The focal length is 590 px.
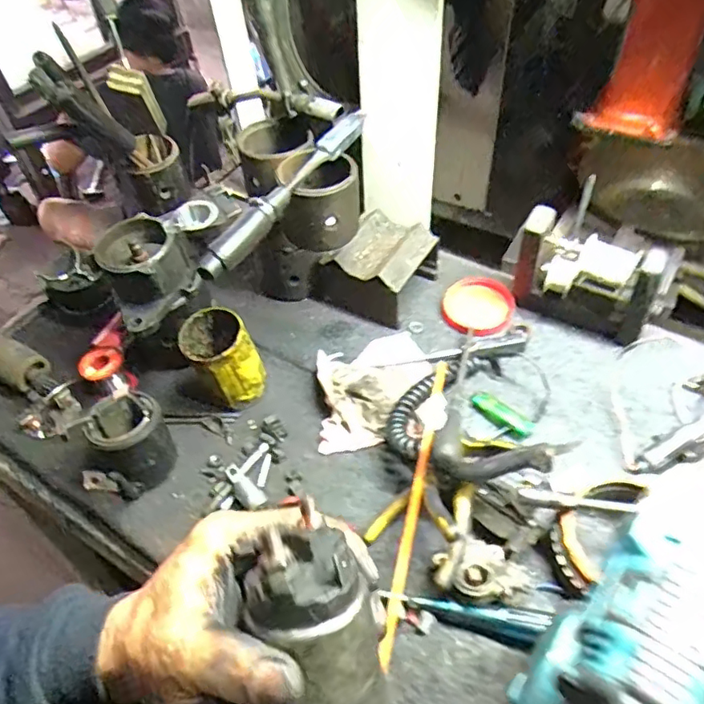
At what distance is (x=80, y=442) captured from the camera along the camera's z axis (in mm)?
671

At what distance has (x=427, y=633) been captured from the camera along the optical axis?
1.754ft

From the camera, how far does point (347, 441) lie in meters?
0.658

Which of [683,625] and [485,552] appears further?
[485,552]

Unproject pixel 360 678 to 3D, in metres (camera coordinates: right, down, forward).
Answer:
(0.004, 0.136, 0.245)

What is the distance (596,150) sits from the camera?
1866mm

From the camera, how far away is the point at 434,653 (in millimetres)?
528

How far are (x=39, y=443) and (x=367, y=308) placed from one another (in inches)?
16.55

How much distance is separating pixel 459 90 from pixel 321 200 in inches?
23.22

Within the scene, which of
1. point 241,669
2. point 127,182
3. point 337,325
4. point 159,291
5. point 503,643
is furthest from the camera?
point 127,182

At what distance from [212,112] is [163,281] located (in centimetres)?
27.9

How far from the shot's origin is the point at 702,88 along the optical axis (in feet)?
2.642

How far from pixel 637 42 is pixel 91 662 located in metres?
0.881

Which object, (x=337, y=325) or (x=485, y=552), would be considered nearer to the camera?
(x=485, y=552)

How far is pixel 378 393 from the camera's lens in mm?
671

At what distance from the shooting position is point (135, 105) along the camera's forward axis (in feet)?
1.652

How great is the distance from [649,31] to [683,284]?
0.405 meters

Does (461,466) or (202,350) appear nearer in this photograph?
(461,466)

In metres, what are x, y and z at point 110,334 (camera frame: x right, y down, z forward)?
(-0.289, -0.021, 0.703)

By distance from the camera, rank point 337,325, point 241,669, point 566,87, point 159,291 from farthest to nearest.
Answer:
point 566,87
point 337,325
point 159,291
point 241,669

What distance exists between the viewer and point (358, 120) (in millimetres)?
637

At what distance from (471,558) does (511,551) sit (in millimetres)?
40

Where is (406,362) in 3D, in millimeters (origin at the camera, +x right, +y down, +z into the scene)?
(66, 13, 707)
